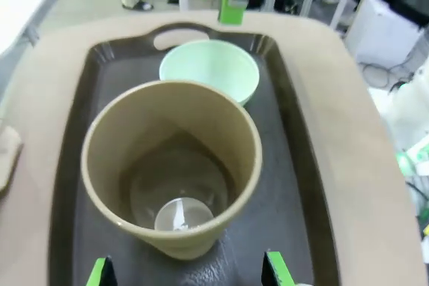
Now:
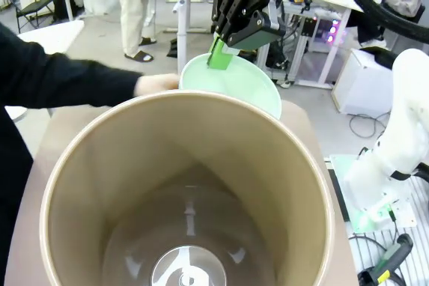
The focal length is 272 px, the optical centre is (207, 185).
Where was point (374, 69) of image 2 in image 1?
[388, 16]
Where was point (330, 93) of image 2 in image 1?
[342, 41]
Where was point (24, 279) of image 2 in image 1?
out of view
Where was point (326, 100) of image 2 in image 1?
hidden
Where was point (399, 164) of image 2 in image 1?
out of view
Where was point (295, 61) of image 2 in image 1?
[304, 6]
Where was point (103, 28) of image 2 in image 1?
out of view
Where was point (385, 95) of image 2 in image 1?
[399, 45]
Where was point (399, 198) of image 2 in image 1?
out of view
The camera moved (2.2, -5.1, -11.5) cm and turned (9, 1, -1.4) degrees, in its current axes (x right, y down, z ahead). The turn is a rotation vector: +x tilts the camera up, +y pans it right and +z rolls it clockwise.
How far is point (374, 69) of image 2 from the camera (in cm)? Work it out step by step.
Match in image 1: (388, 16)
Lens distortion: too large to triangulate
Estimated depth ≈ 157.6 cm
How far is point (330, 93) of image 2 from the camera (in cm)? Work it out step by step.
Match in image 1: (342, 41)
Lens distortion: too large to triangulate
Estimated depth ≈ 211.1 cm
